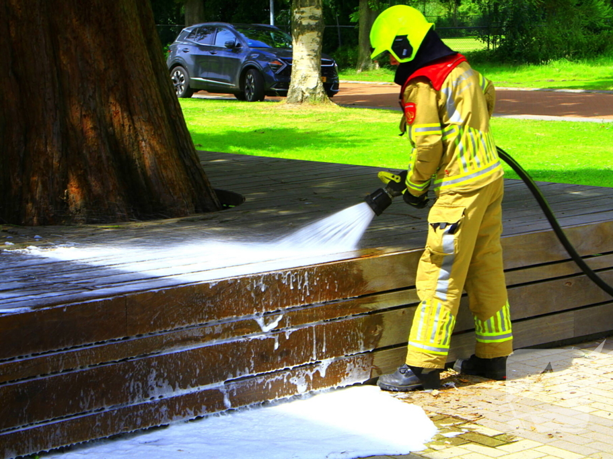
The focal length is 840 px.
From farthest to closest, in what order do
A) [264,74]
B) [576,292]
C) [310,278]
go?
[264,74] → [576,292] → [310,278]

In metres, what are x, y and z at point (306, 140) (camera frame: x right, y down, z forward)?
(0.00, -1.36, 12.77)

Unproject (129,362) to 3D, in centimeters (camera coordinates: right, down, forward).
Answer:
(-72, 54, 344)

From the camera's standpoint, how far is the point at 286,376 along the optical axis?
3.93 m

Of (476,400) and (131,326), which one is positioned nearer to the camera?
(131,326)

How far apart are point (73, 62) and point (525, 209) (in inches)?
120

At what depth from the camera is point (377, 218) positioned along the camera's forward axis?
17.2 feet

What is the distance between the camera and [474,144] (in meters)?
3.99

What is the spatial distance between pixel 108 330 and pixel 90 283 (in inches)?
12.3

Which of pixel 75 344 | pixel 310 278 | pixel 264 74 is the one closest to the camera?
pixel 75 344

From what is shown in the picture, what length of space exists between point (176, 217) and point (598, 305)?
2.72 m

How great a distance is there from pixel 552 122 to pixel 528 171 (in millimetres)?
5403

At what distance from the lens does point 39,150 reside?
5.19 metres

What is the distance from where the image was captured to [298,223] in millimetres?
5071

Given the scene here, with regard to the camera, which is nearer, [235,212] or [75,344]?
[75,344]

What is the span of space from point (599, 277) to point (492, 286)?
1.07 m

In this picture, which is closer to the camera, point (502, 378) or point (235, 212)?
point (502, 378)

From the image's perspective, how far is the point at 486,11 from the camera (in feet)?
113

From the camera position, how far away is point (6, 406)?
10.3 feet

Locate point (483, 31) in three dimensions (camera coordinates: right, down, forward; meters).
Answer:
(7.09, -7.95, 33.58)

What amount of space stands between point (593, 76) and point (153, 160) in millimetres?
23997

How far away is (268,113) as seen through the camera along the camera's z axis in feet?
54.7

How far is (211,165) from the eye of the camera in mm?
8096
